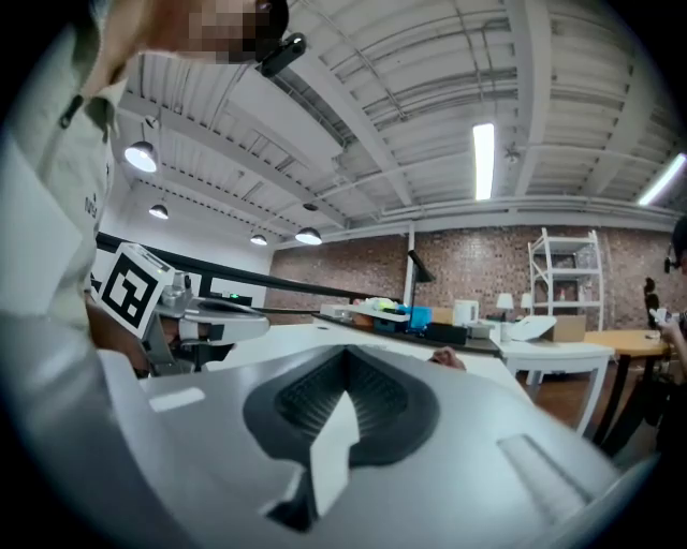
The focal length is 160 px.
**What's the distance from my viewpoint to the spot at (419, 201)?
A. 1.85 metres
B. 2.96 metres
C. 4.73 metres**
B

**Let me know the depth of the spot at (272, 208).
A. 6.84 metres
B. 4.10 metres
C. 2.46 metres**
B

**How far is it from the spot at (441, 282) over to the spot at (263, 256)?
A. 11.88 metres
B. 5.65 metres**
B

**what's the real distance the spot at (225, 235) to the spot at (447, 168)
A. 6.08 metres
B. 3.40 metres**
A

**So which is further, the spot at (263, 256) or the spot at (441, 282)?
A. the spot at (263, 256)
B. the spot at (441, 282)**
A

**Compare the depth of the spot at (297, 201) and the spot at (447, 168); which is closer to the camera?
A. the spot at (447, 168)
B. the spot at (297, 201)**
A

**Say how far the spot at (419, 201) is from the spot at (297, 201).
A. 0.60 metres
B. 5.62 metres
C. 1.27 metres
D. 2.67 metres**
D

